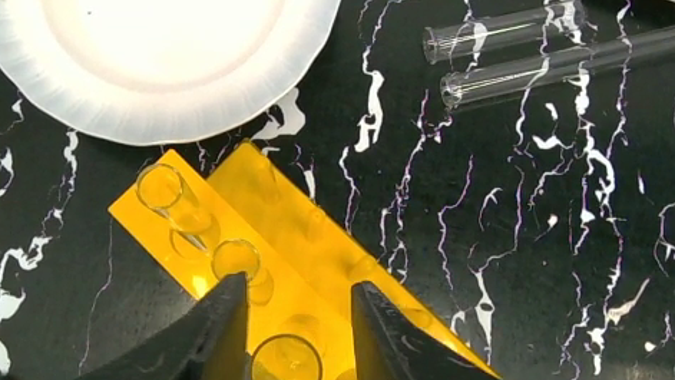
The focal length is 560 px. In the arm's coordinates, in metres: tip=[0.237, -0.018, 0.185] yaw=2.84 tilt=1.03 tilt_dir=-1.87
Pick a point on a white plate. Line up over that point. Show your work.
White plate: at (156, 3)
Going straight down, the gripper lands at: (303, 296)
Offset right in the image ≈ -0.092 m
Offset up in the image ≈ 0.175 m
Image right, in the arm's axes = (cos(yaw), sin(yaw)) = (cos(2.84), sin(2.84)) = (-0.955, 0.297)
Image up, in the arm's axes = (-sin(yaw), cos(yaw)) = (-0.297, -0.955)
Move = offset right · image right + offset up · image up = -0.092 · (-0.955, 0.297) + 0.175 · (-0.297, -0.955) = (0.036, -0.194) m
Goal = tip + move = (0.237, -0.018) + (0.036, -0.194) = (0.273, -0.212) m
Length of the move = √(0.036² + (-0.194)²) = 0.197 m
Lined up to begin with (within 0.02 m)? 0.197 ≥ 0.02, so no
